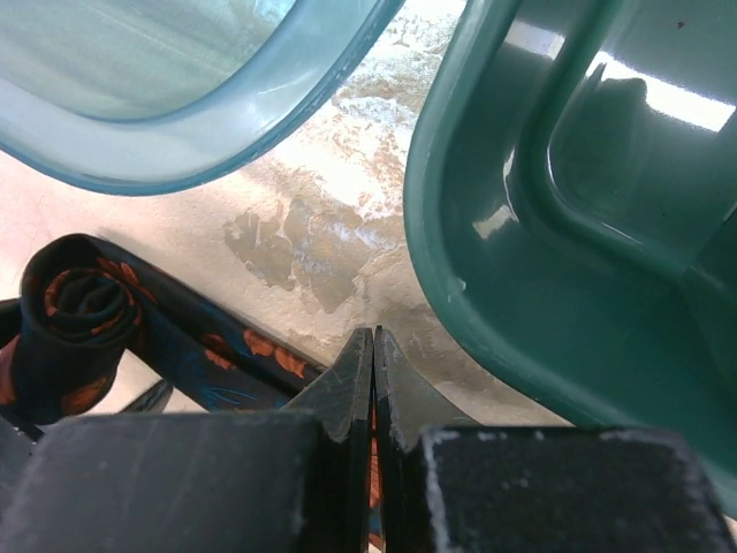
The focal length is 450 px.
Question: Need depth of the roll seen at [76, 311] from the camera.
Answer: 187 mm

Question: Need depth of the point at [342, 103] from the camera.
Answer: 149 mm

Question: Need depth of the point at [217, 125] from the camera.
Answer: 80 mm

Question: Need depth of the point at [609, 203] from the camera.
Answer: 127 mm

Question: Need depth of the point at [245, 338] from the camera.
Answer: 187 mm

